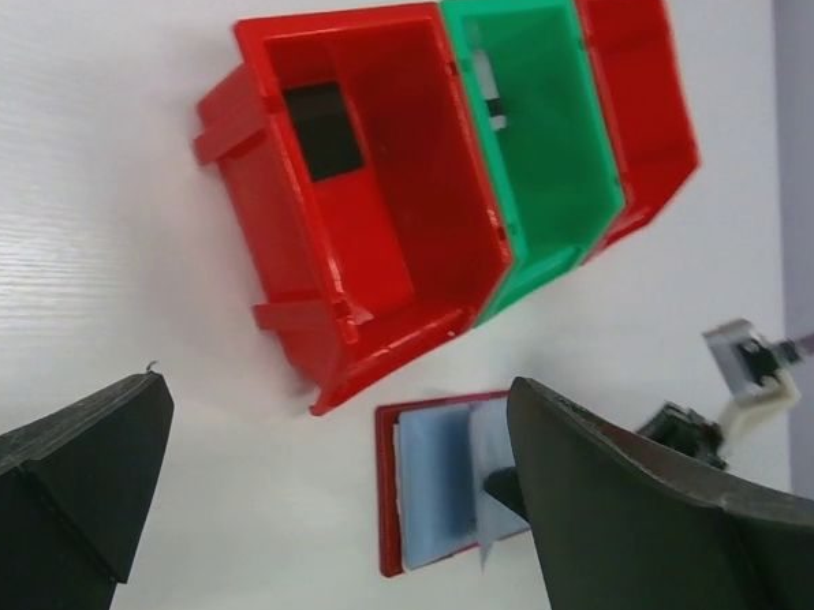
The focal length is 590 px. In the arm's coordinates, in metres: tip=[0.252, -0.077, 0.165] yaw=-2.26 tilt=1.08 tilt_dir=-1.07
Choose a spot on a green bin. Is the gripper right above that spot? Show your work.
Green bin: at (518, 40)
Where the gripper would land: (158, 373)
Offset right in the picture ≈ 0.214 m
Offset up in the picture ≈ 0.217 m
Picture right, in the arm's axes = (cos(yaw), sin(yaw)) = (cos(-2.26), sin(-2.26)) = (-0.636, -0.772)
Picture up, in the arm's axes = (-sin(yaw), cos(yaw)) = (0.772, -0.636)
Move = offset right × picture right + offset up × picture up = 0.214 × (-0.636, -0.772) + 0.217 × (0.772, -0.636) = (0.031, -0.303) m
Target = tip + move = (0.252, -0.077) + (0.031, -0.303) = (0.283, -0.380) m
Distance to move = √(0.031² + (-0.303)²) = 0.305 m
Lined up (within 0.02 m)? 0.305 ≥ 0.02, so no
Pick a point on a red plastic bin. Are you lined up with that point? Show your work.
Red plastic bin: at (336, 139)
Where the gripper would land: (158, 373)
Offset right in the picture ≈ 0.098 m
Offset up in the picture ≈ 0.135 m
Picture right, in the arm's axes = (cos(yaw), sin(yaw)) = (cos(-2.26), sin(-2.26)) = (-0.636, -0.772)
Picture up, in the arm's axes = (-sin(yaw), cos(yaw)) = (0.772, -0.636)
Move = offset right × picture right + offset up × picture up = 0.098 × (-0.636, -0.772) + 0.135 × (0.772, -0.636) = (0.042, -0.162) m
Target = tip + move = (0.252, -0.077) + (0.042, -0.162) = (0.294, -0.239) m
Distance to move = √(0.042² + (-0.162)²) = 0.167 m
Lined up (within 0.02 m)? 0.167 ≥ 0.02, so no
